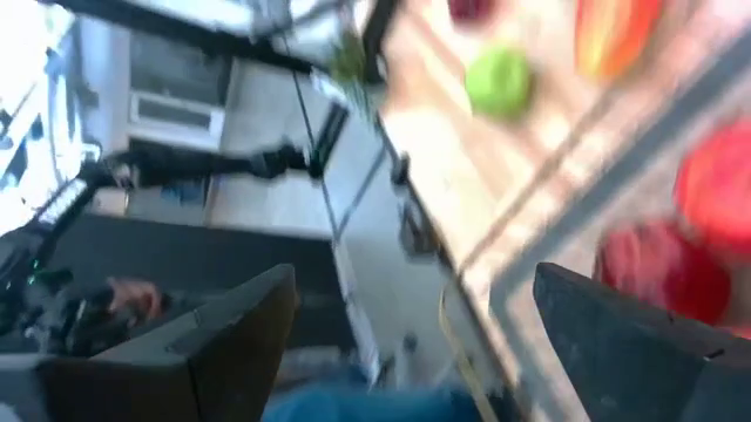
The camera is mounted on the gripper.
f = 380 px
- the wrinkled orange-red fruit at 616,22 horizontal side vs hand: right
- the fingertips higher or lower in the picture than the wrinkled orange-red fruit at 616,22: lower
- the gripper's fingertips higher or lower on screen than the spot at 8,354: higher
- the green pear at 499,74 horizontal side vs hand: right
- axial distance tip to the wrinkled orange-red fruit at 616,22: 22.8 cm
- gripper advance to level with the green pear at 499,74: 31.7 cm
